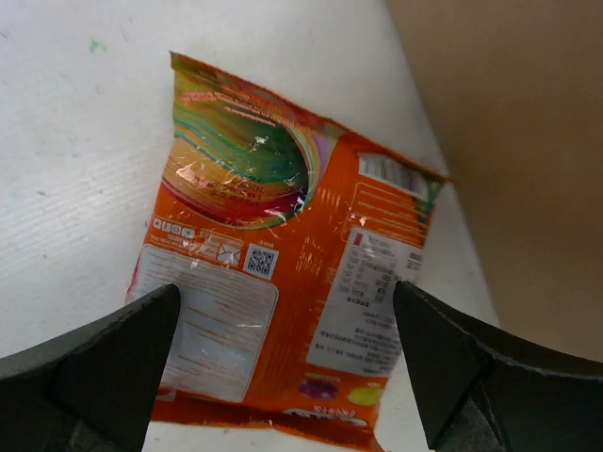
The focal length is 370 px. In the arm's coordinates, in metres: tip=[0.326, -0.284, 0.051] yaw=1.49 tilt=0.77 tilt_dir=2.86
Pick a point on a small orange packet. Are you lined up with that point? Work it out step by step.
Small orange packet: at (283, 216)
Going straight down, the gripper lands at: (287, 289)
Error right in the picture ≈ -0.002 m
Error up in the picture ≈ 0.029 m
Picture right, in the arm's axes = (cos(yaw), sin(yaw)) = (cos(1.49), sin(1.49)) = (0.081, 0.997)
Picture up, in the arm's axes = (-sin(yaw), cos(yaw)) = (-0.997, 0.081)
Move = error right × picture right + error up × picture up = -0.002 × (0.081, 0.997) + 0.029 × (-0.997, 0.081) = (-0.029, 0.000) m
Target = tip + move = (0.326, -0.284) + (-0.029, 0.000) = (0.297, -0.284) m
Distance to move = √((-0.029)² + 0.000²) = 0.029 m
Lined up (within 0.02 m)? 0.029 ≥ 0.02, so no
